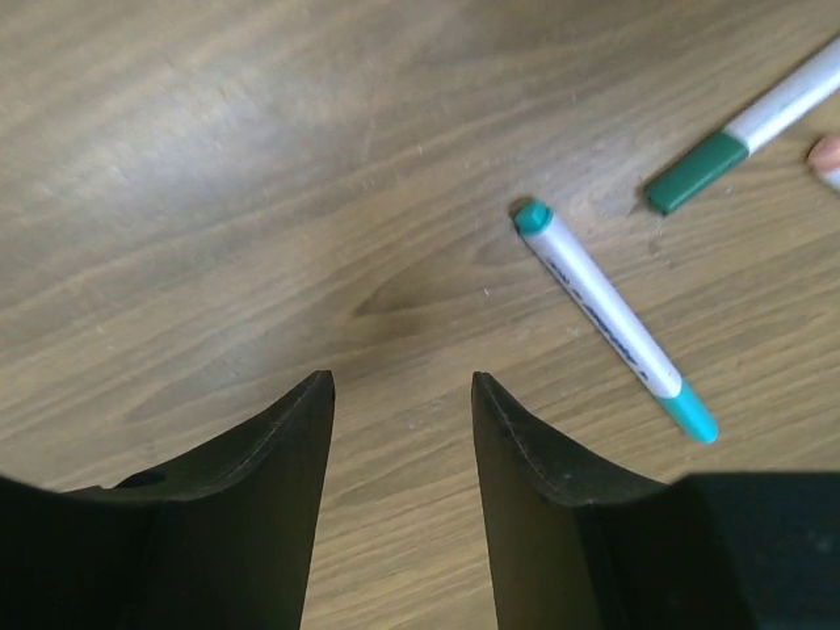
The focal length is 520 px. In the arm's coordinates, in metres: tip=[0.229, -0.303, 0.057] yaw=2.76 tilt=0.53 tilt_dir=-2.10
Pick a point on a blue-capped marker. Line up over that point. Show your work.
Blue-capped marker: at (541, 226)
Where the gripper would land: (396, 333)
Gap right in the image ≈ 0.046 m
Gap up in the image ≈ 0.040 m
Image right, in the arm's axes = (cos(yaw), sin(yaw)) = (cos(2.76), sin(2.76)) = (-0.928, 0.372)
Image up, in the arm's axes = (-sin(yaw), cos(yaw)) = (-0.372, -0.928)
Move = gap right * image right + gap up * image up = 0.046 * (-0.928, 0.372) + 0.040 * (-0.372, -0.928) = (-0.058, -0.020) m
Target = tip + move = (0.229, -0.303) + (-0.058, -0.020) = (0.171, -0.323) m
Length of the move = sqrt((-0.058)^2 + (-0.020)^2) = 0.061 m
Already lined up (within 0.02 m)? 0.061 >= 0.02, so no
